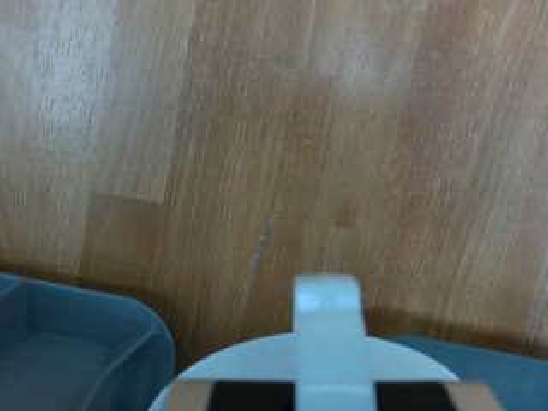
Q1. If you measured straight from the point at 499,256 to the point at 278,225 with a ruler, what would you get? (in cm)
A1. 8.6

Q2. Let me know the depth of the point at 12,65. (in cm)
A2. 19.0

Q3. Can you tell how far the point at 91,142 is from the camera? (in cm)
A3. 19.5

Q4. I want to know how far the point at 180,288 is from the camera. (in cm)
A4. 20.4

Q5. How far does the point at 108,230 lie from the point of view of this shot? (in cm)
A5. 20.0

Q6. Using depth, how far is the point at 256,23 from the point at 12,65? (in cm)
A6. 8.9

